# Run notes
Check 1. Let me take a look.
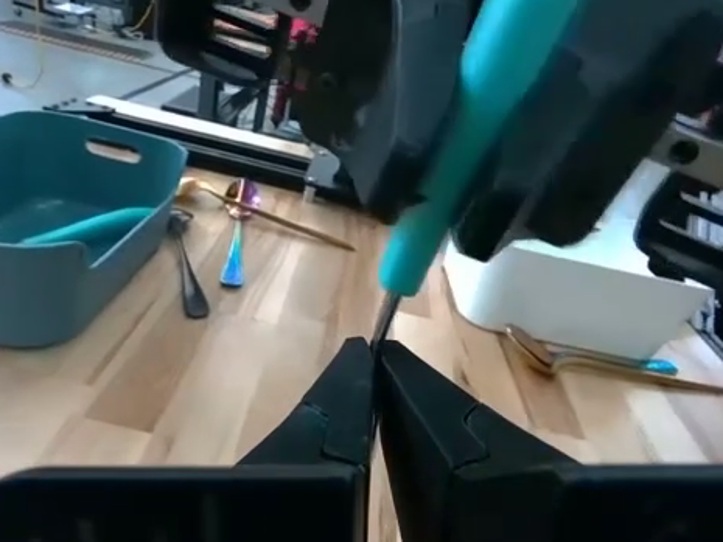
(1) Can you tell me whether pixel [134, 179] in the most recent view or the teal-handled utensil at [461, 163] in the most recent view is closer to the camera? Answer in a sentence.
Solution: When pixel [134, 179] in the most recent view and the teal-handled utensil at [461, 163] in the most recent view are compared by distance to the camera, the closer is the teal-handled utensil at [461, 163] in the most recent view.
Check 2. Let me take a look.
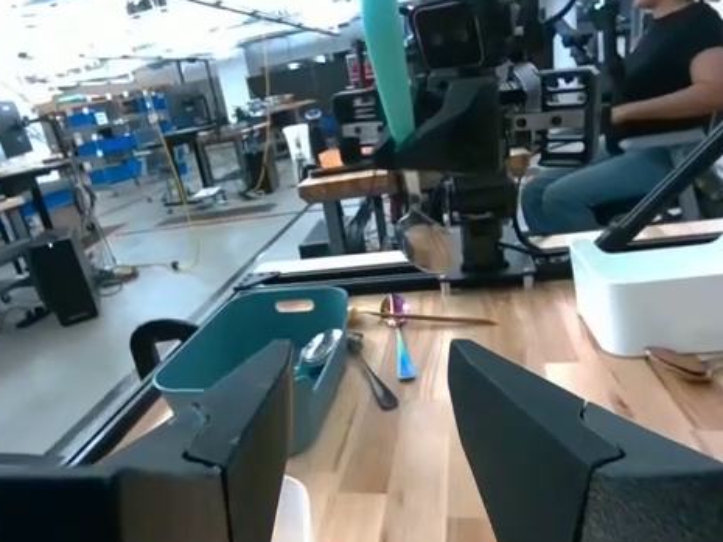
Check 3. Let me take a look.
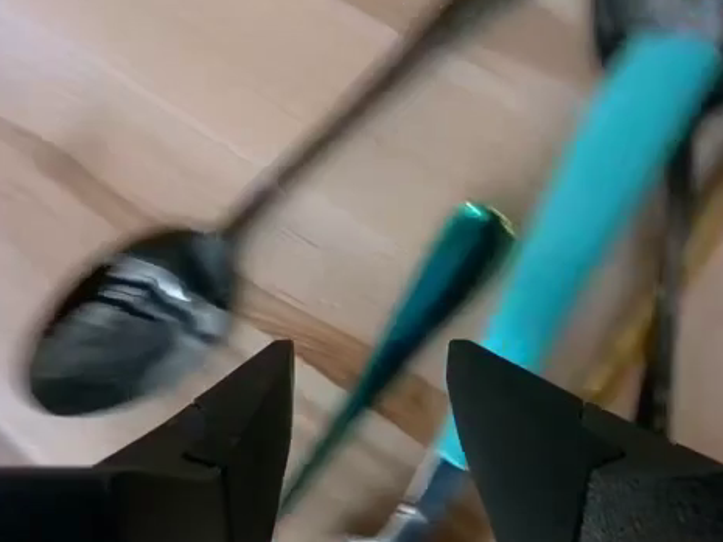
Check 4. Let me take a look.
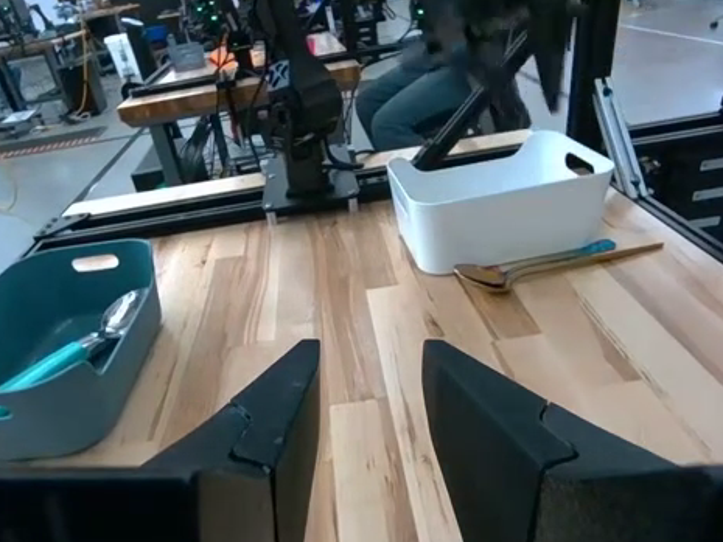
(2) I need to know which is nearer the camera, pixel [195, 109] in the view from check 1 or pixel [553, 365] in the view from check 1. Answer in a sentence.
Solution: Weighing pixel [195, 109] in the view from check 1 against pixel [553, 365] in the view from check 1 for camera distance, the nearer is pixel [553, 365] in the view from check 1.
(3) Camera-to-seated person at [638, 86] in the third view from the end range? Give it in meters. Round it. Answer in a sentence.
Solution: Relative to the camera, the seated person at [638, 86] in the third view from the end sits at a depth of 1.63 m.
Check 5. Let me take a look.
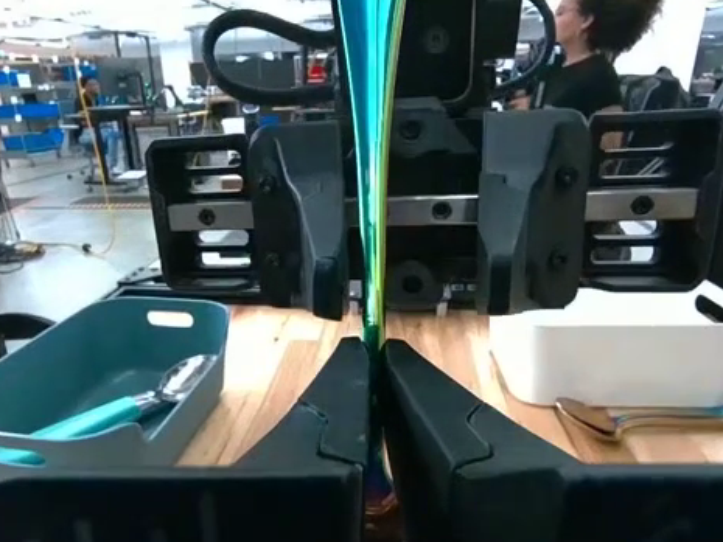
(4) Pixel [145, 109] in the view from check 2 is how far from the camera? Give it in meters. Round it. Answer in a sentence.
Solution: The camera is separated from pixel [145, 109] in the view from check 2 by 5.04 m.
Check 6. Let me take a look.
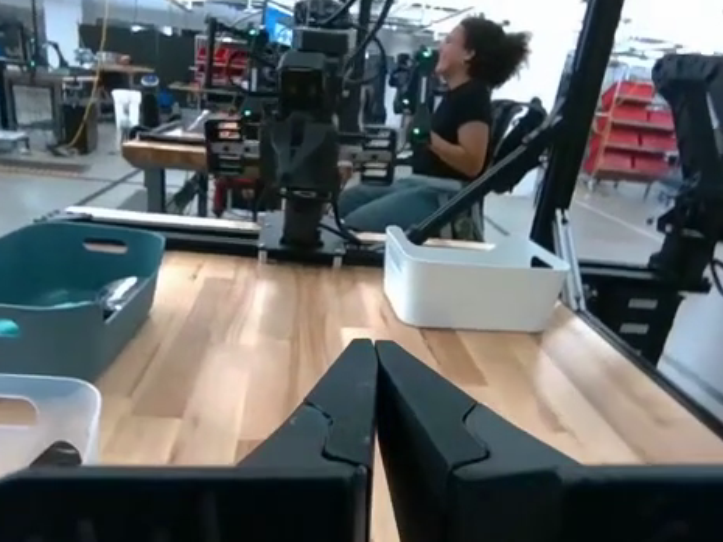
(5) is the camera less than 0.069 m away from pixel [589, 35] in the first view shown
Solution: Nope.
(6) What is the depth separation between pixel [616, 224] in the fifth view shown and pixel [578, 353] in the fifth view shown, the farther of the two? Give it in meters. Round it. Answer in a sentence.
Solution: Behind pixel [616, 224] in the fifth view shown, at a greater camera distance, sits pixel [578, 353] in the fifth view shown, by 0.25 m.
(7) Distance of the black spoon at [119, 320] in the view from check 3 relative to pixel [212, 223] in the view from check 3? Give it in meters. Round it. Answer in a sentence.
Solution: The straight-line distance between pixel [212, 223] in the view from check 3 and the black spoon at [119, 320] in the view from check 3 is 0.04 m.
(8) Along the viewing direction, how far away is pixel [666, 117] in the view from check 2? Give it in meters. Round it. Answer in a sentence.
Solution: Pixel [666, 117] in the view from check 2 has a depth from the camera of 1.58 m.
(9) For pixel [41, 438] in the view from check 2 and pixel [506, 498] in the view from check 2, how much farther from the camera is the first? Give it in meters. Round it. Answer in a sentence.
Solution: The depth of pixel [41, 438] in the view from check 2 exceeds that of pixel [506, 498] in the view from check 2 by 1.97 m.
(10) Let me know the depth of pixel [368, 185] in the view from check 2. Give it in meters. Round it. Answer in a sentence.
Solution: Pixel [368, 185] in the view from check 2 lies at roughly 1.77 m from the camera.
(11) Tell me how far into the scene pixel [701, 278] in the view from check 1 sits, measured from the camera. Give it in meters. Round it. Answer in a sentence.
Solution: The camera depth at pixel [701, 278] in the view from check 1 is 0.15 m.
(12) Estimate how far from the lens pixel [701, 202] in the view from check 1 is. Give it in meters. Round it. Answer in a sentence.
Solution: Pixel [701, 202] in the view from check 1 has a depth from the camera of 0.14 m.
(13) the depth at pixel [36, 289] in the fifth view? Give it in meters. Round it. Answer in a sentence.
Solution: Pixel [36, 289] in the fifth view appears at a camera distance of 3.01 m.
